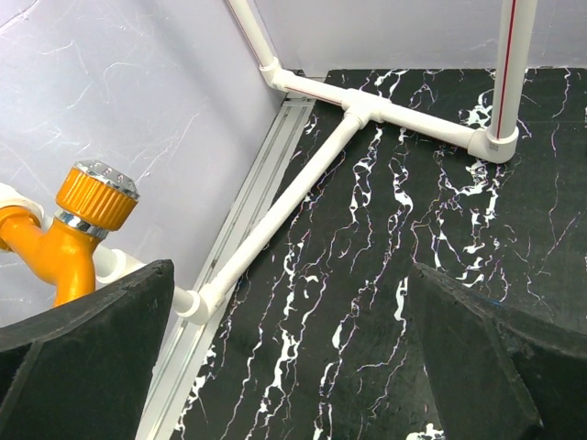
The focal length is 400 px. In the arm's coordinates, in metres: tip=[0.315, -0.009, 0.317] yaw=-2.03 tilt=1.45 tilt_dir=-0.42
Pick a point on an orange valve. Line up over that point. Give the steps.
Orange valve: pixel (79, 229)
Going straight down, the gripper lands at: (383, 398)
Gap right in the picture ≈ -0.117 m
Gap up in the picture ≈ 0.043 m
Picture right, in the arm's axes = (cos(yaw), sin(yaw)) = (cos(-2.03), sin(-2.03)) = (-0.443, -0.896)
Picture up, in the arm's axes = (-sin(yaw), cos(yaw)) = (0.896, -0.443)
Move = gap right × picture right + gap up × picture up = -0.117 × (-0.443, -0.896) + 0.043 × (0.896, -0.443) = (0.090, 0.086) m
New position = tip + move = (0.315, -0.009) + (0.090, 0.086) = (0.405, 0.077) m
Distance to move = √(0.090² + 0.086²) = 0.124 m
Lined up already (within 0.02 m)? 0.124 ≥ 0.02, so no
